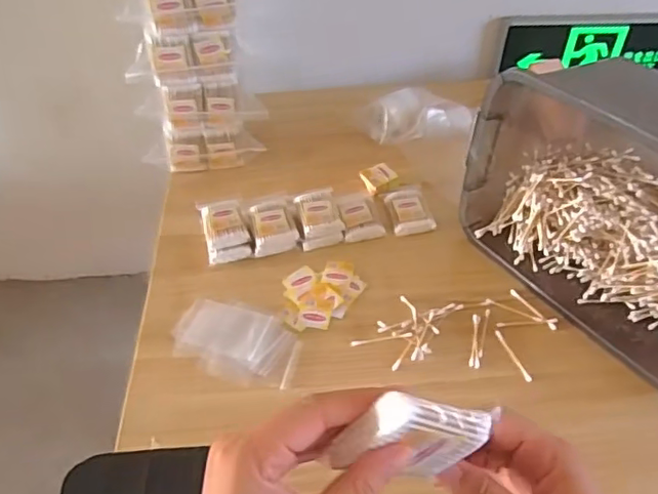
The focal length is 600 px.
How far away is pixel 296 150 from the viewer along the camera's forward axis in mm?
970

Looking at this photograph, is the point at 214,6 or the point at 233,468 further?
the point at 214,6

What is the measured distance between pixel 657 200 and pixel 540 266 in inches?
6.32

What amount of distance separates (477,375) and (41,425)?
92.6 cm

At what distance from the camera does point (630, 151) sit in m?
0.77

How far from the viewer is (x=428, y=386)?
0.68 m

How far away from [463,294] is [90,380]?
0.88 metres

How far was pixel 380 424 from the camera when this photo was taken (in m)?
0.28

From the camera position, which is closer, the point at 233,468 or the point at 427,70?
the point at 233,468

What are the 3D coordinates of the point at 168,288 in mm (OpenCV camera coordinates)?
(-206, 53, 768)

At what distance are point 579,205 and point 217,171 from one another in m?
0.53

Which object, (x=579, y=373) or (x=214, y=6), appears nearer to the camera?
(x=579, y=373)

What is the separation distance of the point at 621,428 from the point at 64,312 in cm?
109.8

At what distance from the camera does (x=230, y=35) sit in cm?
81.0

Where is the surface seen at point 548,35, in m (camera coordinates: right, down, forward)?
(0.390, -0.375, 1.059)

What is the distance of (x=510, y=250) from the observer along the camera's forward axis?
787 mm

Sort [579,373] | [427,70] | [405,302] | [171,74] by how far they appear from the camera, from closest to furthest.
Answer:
[579,373], [405,302], [171,74], [427,70]

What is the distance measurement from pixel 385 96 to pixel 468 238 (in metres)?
0.29

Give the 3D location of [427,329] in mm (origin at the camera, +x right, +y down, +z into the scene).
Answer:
(119, 99, 717)

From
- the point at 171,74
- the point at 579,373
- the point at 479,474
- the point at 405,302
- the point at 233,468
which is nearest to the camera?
the point at 233,468

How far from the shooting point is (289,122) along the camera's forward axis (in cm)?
98.0

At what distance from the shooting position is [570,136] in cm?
84.2

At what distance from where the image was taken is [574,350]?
69.6 cm
